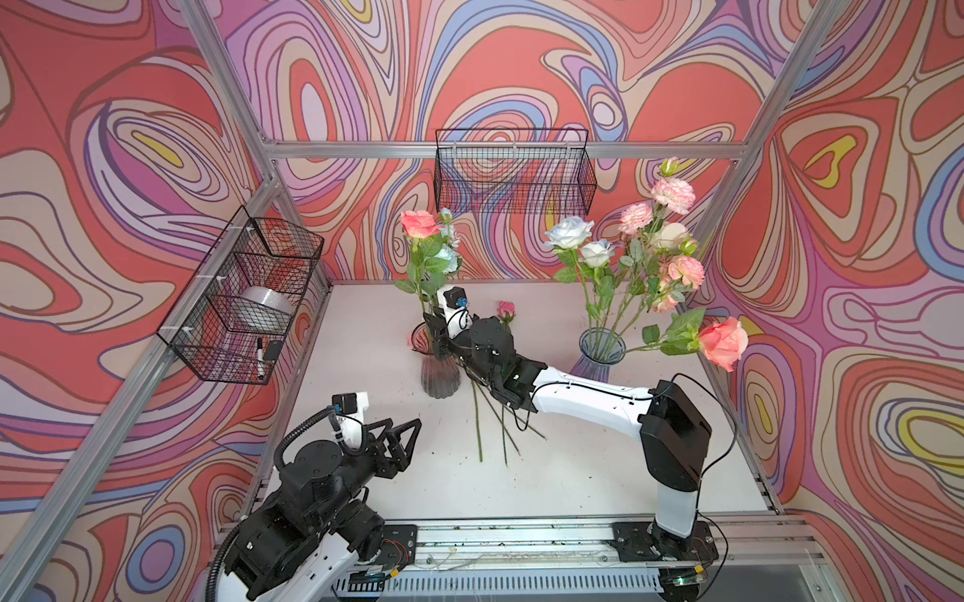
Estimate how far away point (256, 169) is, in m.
0.913
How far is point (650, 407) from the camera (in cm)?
49.2
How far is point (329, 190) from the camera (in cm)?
101.5
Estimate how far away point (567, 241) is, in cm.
69.3
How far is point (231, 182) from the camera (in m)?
0.819
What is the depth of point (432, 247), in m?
0.745
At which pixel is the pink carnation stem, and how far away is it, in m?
(643, 220), 0.699 m
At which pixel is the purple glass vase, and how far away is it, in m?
(600, 348), 0.846 m
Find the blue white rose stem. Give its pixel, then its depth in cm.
(594, 256), 74.4 cm
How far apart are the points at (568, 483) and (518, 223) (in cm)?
72.8
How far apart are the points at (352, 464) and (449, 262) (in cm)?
41.1
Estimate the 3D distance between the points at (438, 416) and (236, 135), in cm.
80.9
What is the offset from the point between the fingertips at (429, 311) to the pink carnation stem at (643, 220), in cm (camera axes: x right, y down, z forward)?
41.7, -17.2, -6.0
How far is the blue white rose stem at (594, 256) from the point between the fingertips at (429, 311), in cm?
35.5
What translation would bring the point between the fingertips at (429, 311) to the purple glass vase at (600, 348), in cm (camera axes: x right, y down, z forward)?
38.1, 8.5, 8.7
